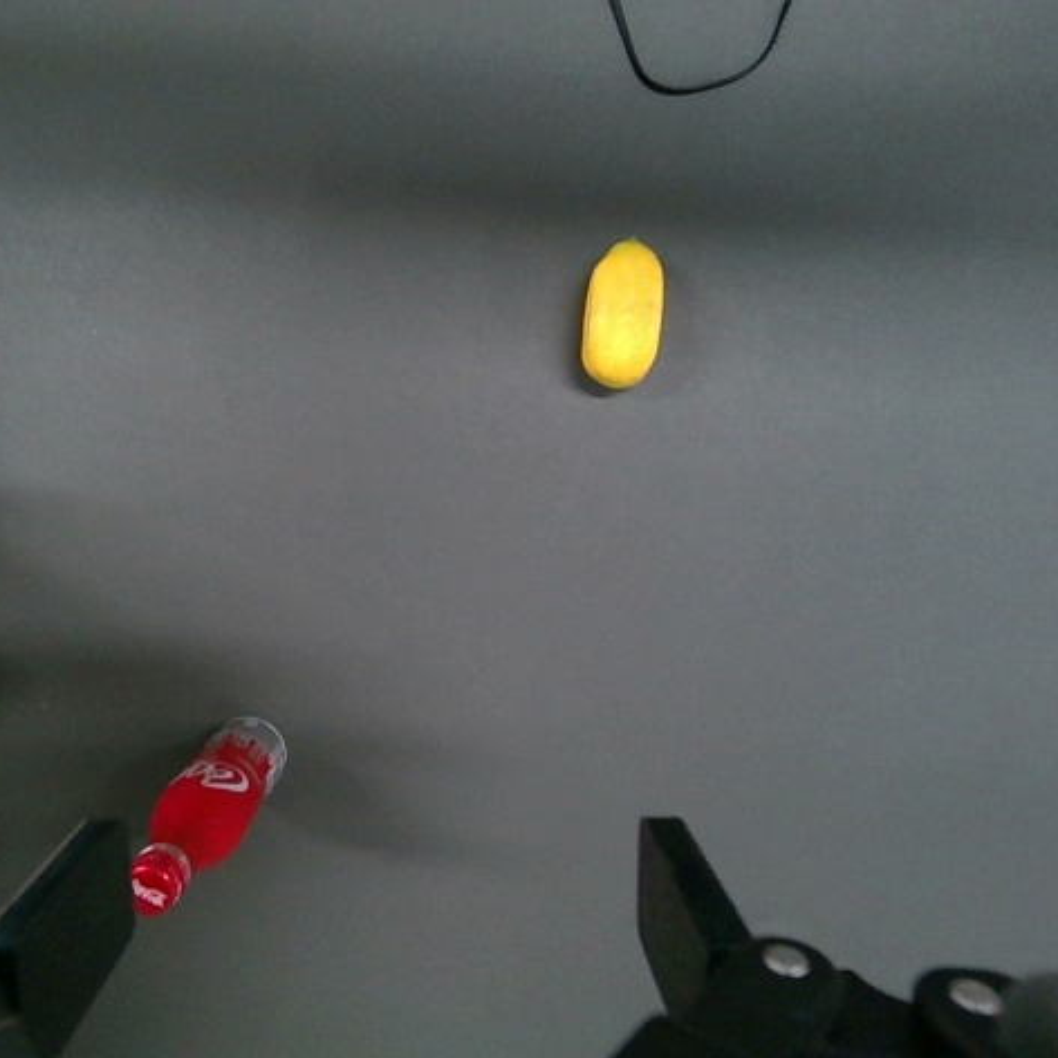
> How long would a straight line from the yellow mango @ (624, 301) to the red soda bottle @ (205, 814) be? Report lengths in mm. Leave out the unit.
378
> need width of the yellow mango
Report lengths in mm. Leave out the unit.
45
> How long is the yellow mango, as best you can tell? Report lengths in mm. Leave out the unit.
88
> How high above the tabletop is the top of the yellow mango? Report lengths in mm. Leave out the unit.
50
